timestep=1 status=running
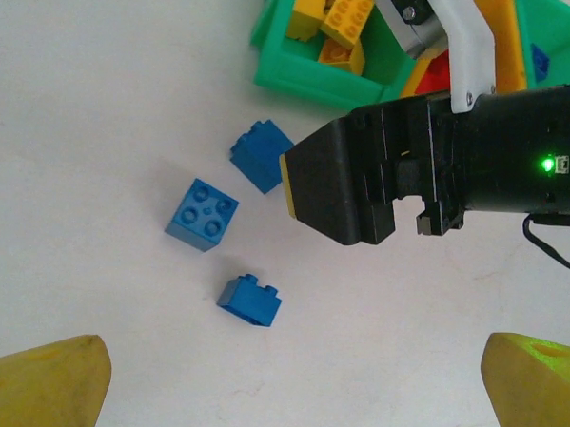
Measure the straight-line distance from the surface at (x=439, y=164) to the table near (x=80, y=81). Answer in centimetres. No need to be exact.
24 centimetres.
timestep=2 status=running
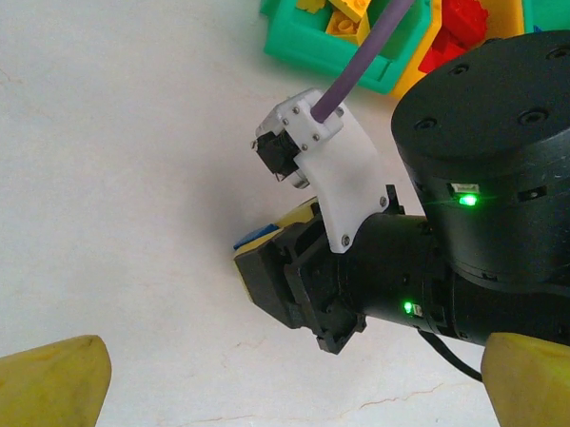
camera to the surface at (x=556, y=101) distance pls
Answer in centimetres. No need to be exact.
9 centimetres.
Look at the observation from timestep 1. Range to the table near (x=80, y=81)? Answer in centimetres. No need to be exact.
25 centimetres.
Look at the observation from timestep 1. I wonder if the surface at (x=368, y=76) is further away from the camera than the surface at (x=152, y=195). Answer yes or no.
Yes.
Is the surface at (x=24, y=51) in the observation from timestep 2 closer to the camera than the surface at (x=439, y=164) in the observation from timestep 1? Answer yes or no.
No.
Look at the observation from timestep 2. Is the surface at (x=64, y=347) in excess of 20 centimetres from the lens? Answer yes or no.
No.
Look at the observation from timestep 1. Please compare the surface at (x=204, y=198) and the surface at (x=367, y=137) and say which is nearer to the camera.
The surface at (x=367, y=137).
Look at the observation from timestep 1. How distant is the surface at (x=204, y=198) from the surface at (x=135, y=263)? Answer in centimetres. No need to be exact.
7 centimetres.
